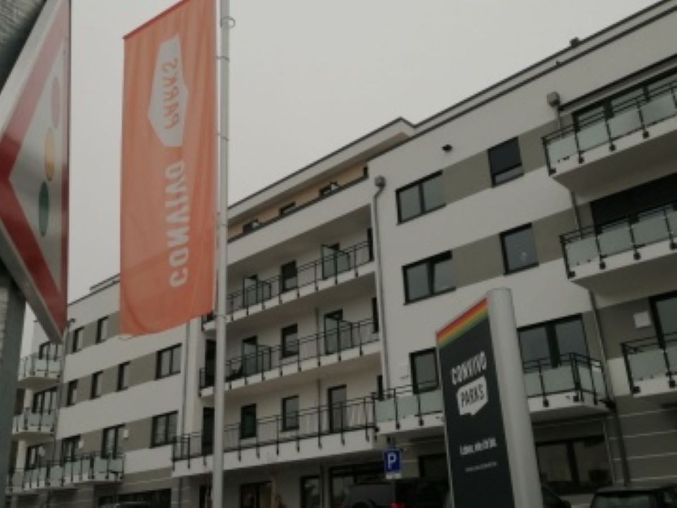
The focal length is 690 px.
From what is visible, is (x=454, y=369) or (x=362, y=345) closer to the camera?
(x=454, y=369)

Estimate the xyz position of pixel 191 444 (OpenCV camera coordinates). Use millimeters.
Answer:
(-6303, 8193, 29596)

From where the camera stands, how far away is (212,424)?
30627 millimetres

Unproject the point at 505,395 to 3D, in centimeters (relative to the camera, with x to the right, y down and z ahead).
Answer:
(95, 81, 394)

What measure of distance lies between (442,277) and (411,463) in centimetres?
613

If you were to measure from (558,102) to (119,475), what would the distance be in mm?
26369

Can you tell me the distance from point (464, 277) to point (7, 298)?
20.7 metres

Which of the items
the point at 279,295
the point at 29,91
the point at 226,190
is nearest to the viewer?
the point at 29,91

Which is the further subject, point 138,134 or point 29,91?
point 138,134

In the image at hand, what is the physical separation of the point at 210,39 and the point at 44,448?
121 feet

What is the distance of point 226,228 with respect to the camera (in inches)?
378

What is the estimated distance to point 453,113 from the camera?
94.2 feet

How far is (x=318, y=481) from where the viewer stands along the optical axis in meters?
26.4

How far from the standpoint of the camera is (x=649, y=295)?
18012 millimetres

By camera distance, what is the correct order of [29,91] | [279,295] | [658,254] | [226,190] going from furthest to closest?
1. [279,295]
2. [658,254]
3. [226,190]
4. [29,91]

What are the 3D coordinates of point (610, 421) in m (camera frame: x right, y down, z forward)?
(7.05, 4.34, 17.84)

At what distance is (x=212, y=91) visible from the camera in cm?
1002

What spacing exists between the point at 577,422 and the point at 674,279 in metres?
4.53

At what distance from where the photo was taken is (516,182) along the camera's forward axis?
2179 cm

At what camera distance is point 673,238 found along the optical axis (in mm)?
16825

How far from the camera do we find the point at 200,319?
32.8m

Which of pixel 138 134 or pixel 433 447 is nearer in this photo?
pixel 138 134

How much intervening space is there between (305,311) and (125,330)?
791 inches
